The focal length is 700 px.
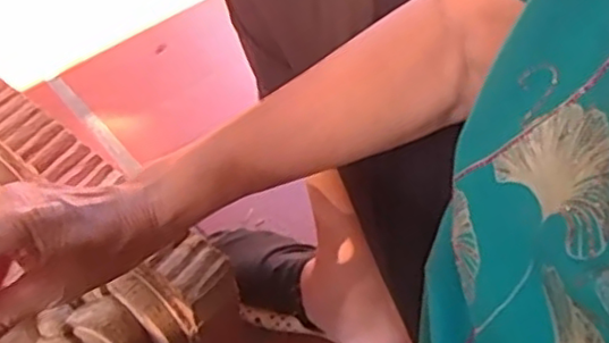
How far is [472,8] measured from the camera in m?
0.372

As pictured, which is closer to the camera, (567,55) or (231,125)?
(567,55)

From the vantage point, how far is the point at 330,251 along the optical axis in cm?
59.8

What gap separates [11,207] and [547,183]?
0.261 meters

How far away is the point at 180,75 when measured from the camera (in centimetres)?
89.8

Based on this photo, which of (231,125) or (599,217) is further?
(231,125)

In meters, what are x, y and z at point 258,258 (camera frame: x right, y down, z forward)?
(-0.045, 0.083, 0.666)

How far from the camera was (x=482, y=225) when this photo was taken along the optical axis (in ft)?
1.067

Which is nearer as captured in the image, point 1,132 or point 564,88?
point 564,88

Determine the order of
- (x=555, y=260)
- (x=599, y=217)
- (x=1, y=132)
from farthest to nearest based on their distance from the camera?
1. (x=1, y=132)
2. (x=555, y=260)
3. (x=599, y=217)

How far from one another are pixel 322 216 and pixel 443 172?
0.154 m

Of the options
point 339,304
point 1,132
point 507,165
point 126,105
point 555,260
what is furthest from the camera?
point 126,105

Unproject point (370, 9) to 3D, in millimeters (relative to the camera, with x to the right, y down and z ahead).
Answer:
(41, -102, 443)

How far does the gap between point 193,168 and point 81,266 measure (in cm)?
8.3

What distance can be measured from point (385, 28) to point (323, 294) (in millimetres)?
281

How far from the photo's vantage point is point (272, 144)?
1.323ft

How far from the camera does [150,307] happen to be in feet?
1.542

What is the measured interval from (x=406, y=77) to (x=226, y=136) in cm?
10.9

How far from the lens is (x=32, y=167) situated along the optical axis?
518mm

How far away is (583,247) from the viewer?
26.0 cm

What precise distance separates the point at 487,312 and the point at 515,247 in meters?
0.032

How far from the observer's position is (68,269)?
1.212 ft

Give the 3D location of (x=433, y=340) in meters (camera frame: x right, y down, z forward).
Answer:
(0.063, 0.082, 0.346)
